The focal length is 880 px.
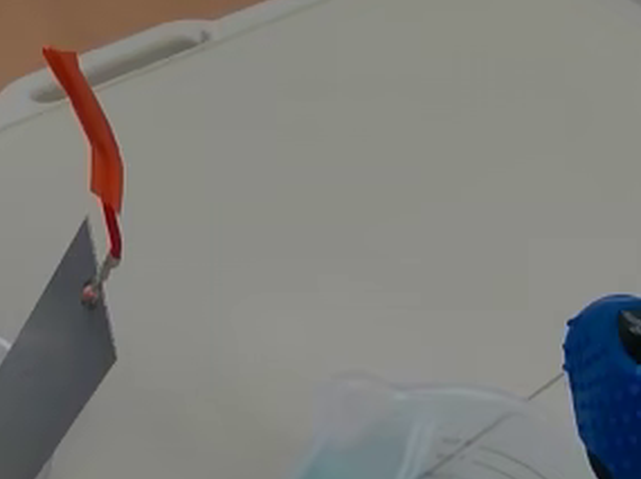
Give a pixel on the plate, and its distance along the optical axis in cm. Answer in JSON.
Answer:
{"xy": [7, 423], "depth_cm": 21.4}

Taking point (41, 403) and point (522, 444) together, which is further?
point (522, 444)

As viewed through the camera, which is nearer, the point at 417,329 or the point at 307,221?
the point at 417,329

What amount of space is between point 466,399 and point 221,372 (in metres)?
0.129

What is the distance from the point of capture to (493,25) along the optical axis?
504 millimetres

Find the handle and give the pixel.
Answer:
[95, 163]

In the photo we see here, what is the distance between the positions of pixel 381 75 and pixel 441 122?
0.148 feet

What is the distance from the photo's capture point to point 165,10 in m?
0.865

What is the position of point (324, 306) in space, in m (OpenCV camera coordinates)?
(0.002, 0.028, 0.366)

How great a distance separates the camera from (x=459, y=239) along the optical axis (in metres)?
0.395

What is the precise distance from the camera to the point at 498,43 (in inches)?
19.40

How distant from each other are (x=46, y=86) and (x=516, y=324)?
10.44 inches

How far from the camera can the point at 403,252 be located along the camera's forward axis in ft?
1.274

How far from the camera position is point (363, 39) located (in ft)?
1.601

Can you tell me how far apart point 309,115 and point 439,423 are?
23.3 cm

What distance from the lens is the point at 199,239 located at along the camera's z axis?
38.5 centimetres

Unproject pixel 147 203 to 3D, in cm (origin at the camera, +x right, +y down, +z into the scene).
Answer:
(-7.8, -1.6, 39.7)

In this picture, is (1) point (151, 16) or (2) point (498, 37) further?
(1) point (151, 16)

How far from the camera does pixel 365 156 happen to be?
1.402 ft
